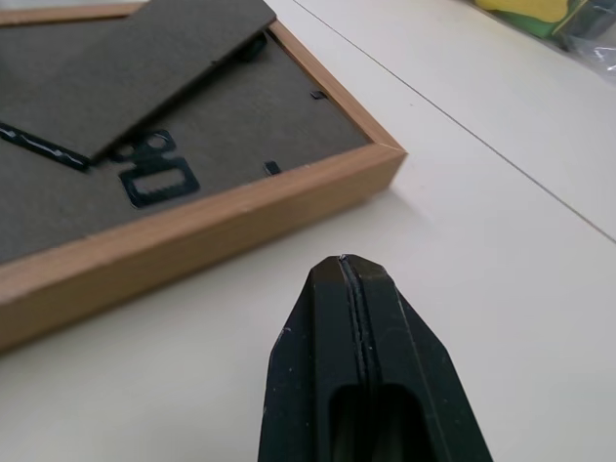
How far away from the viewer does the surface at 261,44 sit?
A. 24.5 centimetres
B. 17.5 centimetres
B. 17.5 centimetres
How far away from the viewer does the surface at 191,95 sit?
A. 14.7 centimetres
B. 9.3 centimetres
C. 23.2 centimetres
A. 14.7 centimetres
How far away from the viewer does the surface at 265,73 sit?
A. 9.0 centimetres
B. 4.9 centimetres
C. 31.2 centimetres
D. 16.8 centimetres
D. 16.8 centimetres
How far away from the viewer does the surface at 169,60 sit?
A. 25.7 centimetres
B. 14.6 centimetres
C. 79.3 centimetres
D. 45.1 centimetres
B. 14.6 centimetres
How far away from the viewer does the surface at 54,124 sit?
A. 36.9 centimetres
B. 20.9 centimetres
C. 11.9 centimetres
C. 11.9 centimetres
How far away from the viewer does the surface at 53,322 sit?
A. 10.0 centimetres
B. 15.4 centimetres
A. 10.0 centimetres
